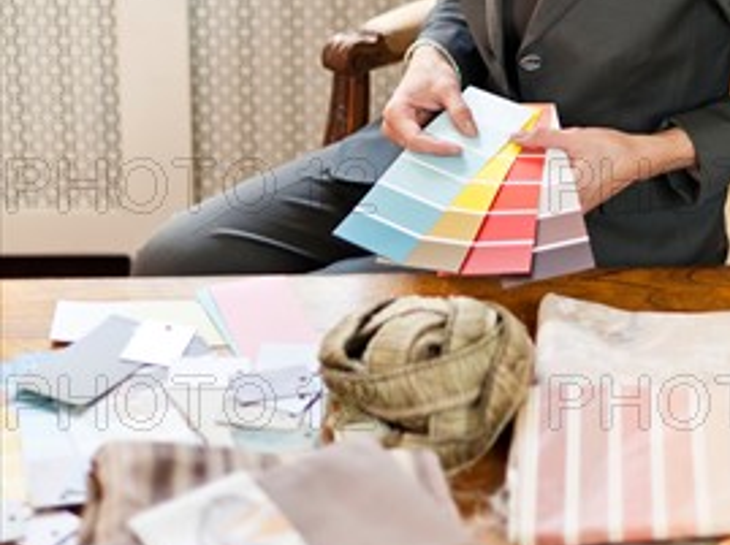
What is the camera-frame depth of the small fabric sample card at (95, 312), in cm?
201.6
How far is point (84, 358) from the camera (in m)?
1.900
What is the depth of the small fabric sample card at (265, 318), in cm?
201.9
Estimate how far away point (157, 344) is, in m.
1.955
